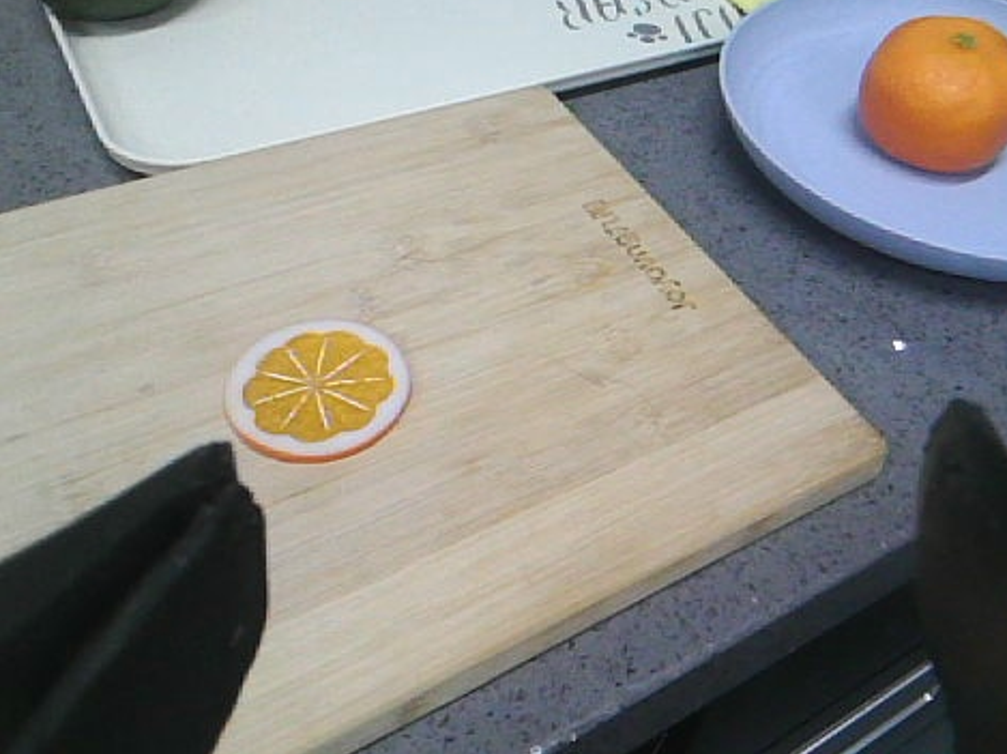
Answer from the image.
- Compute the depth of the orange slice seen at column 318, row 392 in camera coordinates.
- Roughly 33.8 centimeters from the viewpoint.
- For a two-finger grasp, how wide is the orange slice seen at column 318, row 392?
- Approximately 5.6 centimeters.
